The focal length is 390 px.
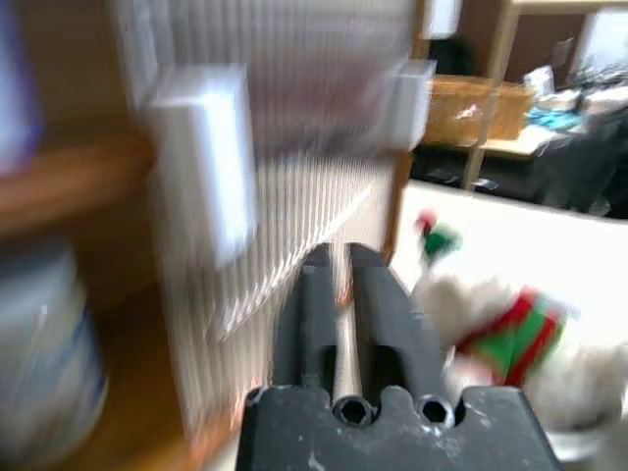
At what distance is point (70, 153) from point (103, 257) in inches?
1.08

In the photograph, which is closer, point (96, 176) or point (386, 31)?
point (96, 176)

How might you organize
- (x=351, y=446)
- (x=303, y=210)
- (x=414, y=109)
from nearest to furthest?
(x=351, y=446) → (x=303, y=210) → (x=414, y=109)

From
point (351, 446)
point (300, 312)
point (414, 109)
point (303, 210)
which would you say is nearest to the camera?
point (351, 446)

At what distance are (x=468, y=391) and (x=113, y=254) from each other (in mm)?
89

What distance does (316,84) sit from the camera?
18.0cm

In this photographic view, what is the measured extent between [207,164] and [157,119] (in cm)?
1.7

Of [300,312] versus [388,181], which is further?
[388,181]

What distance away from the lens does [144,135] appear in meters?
0.11

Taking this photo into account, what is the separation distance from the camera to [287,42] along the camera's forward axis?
0.534 feet

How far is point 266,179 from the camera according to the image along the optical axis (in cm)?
16.4

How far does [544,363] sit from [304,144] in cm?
15.3

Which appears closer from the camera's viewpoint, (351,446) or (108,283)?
(351,446)

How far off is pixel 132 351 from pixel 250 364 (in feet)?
0.26

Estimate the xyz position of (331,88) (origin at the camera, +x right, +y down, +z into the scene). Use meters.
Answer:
(0.008, -0.071, 0.186)

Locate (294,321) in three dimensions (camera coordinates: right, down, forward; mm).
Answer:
(-4, 18, 80)

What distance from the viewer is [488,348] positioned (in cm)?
17.8

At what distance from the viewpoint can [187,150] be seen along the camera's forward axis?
106 mm

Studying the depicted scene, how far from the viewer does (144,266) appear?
0.348 feet

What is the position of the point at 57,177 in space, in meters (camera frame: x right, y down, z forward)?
(-0.063, -0.015, 0.093)

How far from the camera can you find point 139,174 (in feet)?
0.35

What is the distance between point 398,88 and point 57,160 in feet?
0.78

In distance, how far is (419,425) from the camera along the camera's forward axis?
5.5 centimetres
